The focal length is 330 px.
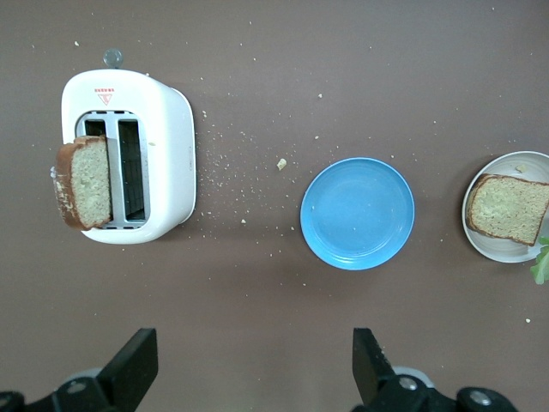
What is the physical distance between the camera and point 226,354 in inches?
25.37

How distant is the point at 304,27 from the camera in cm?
54.2

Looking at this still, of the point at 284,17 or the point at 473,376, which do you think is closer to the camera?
the point at 284,17

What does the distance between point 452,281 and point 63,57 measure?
79.0 cm

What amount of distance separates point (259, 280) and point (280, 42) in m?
0.415

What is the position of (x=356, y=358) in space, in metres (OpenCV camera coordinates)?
(0.034, 0.063, 0.141)

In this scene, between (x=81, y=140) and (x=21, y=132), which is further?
(x=21, y=132)

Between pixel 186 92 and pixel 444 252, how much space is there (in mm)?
542

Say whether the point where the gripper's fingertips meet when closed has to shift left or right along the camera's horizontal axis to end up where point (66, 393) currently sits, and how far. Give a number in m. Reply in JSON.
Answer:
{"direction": "left", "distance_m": 0.054}

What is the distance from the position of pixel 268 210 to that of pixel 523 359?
0.584 m

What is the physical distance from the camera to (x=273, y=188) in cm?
58.8

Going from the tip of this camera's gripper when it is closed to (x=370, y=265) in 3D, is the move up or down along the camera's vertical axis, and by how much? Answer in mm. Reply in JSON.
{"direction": "down", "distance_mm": 38}

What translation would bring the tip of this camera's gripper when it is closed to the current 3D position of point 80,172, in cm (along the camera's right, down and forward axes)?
(-20.9, -10.3, 20.2)

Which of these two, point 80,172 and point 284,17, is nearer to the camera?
point 80,172

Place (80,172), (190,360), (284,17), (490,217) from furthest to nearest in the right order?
1. (190,360)
2. (490,217)
3. (284,17)
4. (80,172)

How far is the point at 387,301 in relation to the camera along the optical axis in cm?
62.7

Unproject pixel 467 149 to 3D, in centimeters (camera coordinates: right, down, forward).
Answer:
(33.4, -10.5, 57.9)

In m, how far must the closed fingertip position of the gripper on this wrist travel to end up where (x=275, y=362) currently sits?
0.539

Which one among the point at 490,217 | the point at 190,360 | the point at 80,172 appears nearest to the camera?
the point at 80,172

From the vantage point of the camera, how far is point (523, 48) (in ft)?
1.808

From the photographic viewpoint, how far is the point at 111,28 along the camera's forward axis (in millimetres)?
539

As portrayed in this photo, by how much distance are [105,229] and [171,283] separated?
0.220m

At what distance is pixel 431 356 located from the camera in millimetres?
649

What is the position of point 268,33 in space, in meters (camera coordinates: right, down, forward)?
(-0.014, -0.290, 0.543)

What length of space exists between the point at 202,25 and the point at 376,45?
0.287 m

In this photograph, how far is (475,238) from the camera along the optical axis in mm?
591

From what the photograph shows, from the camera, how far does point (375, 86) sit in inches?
22.02
